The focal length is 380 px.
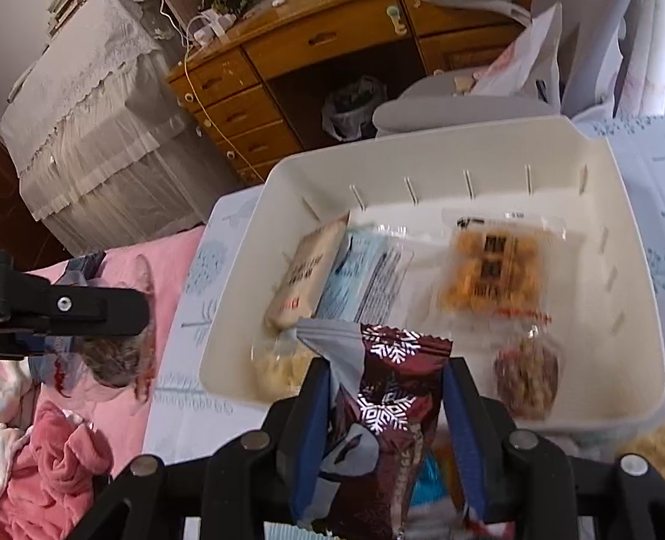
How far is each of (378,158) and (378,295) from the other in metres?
0.14

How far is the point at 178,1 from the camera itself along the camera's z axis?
1.09 metres

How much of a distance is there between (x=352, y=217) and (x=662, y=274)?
32.1 centimetres

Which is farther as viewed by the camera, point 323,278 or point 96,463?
point 96,463

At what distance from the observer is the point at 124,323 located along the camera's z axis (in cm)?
13.3

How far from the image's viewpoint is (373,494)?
3.97 inches

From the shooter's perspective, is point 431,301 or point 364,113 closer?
point 431,301

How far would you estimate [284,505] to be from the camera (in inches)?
2.66

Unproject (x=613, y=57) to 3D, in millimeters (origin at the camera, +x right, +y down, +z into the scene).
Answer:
(403, -323, 380)

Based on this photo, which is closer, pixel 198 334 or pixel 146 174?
pixel 198 334

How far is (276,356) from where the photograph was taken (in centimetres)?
31.8

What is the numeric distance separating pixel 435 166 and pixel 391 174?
0.04 meters

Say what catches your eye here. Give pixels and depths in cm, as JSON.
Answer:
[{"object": "beige pack", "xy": [305, 276], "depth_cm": 34.9}, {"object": "orange cracker pack", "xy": [494, 270], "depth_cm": 26.3}, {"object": "pale cookie pack", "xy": [281, 369], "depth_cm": 30.4}, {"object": "maroon snowflake packet", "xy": [386, 425], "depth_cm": 11.0}, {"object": "white tray", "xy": [628, 239], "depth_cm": 19.7}, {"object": "light blue pack", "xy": [361, 276], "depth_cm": 32.5}]

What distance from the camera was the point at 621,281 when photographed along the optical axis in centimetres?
21.6

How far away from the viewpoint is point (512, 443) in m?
0.07

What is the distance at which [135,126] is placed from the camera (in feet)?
3.96

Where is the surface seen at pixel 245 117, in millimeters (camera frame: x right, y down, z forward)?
(-317, -528, 1234)

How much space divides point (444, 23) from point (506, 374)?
945 mm
